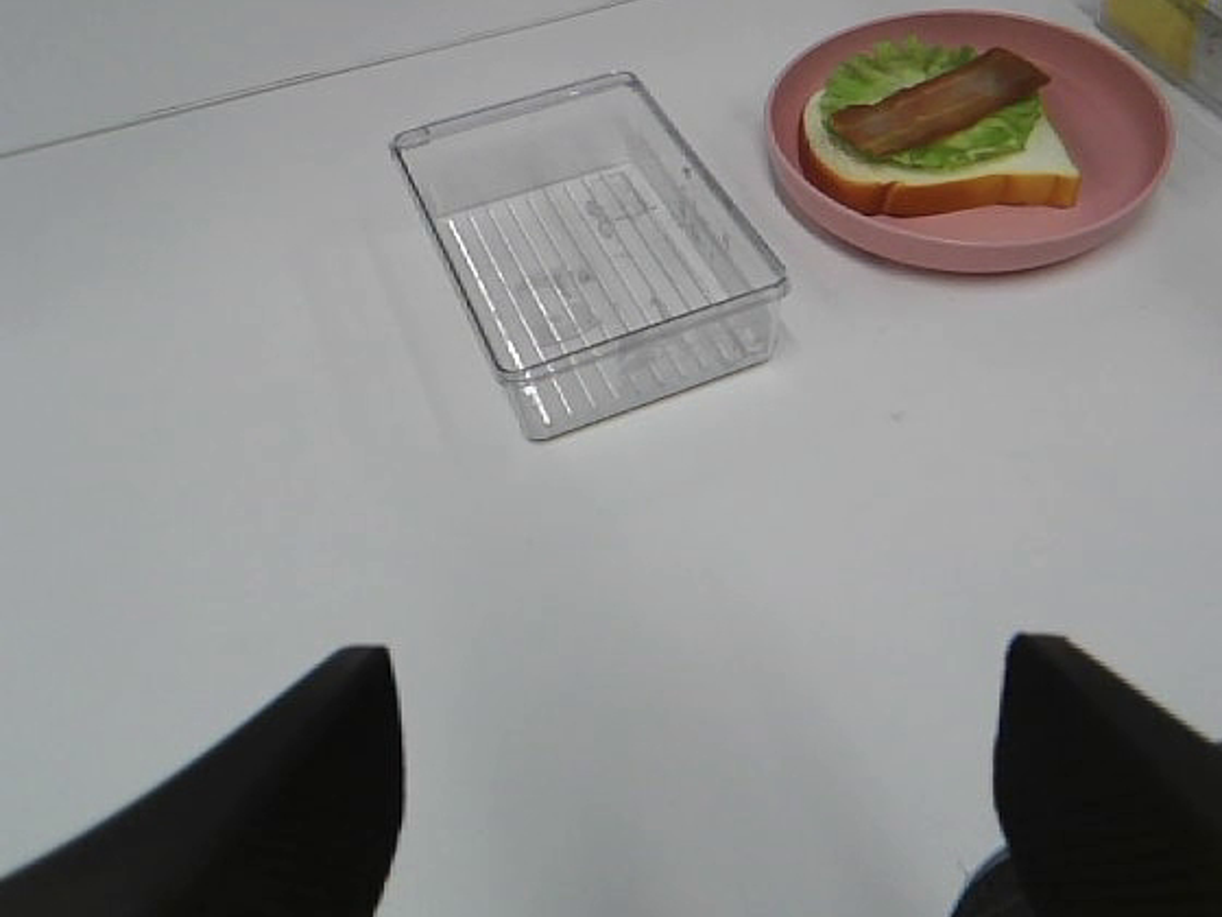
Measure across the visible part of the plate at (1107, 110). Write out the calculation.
Physical span: about 20.4 cm
Opposite edges: (769, 141), (1172, 141)
Apparent span = 1172 - 769 = 403 px
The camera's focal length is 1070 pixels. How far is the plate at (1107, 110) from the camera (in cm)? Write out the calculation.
Distance from the camera = focal length * physical span / apparent span = 1070 * 20.4 / 403 = 54.2 cm
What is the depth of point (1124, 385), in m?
0.48
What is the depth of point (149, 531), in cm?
44.7
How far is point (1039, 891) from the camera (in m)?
0.11
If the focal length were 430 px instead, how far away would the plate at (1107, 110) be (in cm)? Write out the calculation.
Distance from the camera = focal length * physical span / apparent span = 430 * 20.4 / 403 = 21.8 cm
